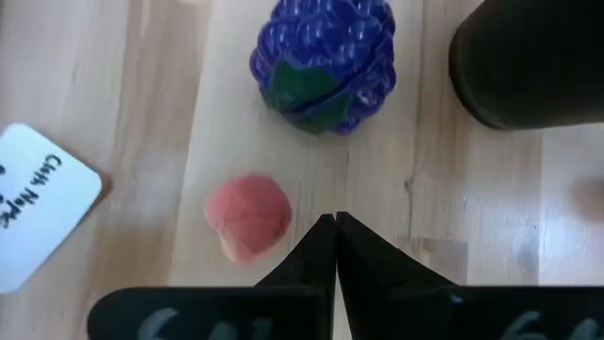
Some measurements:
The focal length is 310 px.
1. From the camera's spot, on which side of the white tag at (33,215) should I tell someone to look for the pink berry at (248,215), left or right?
right
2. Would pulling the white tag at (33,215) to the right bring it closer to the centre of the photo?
yes
